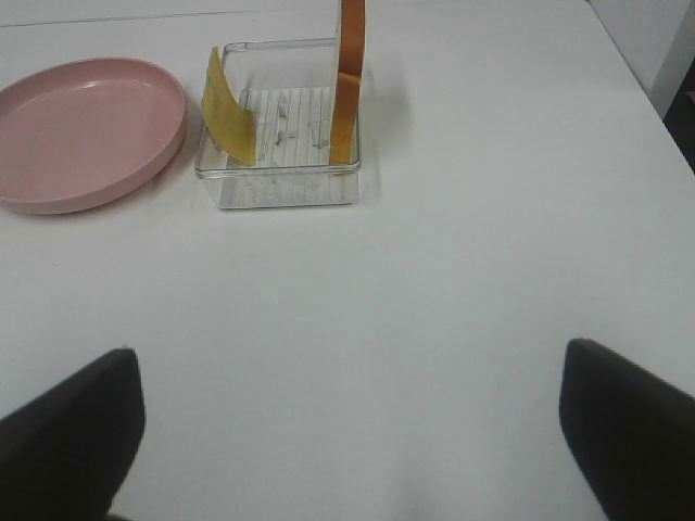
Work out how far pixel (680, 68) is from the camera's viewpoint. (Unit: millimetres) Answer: Approximately 488 mm.
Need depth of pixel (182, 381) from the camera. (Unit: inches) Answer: Around 14.4 in.
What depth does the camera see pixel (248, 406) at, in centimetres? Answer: Estimated at 35.1 cm.
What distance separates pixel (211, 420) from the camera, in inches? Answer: The camera is 13.6 in from pixel (211, 420).
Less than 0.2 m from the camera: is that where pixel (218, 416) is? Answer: No.
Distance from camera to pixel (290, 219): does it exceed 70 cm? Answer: No.
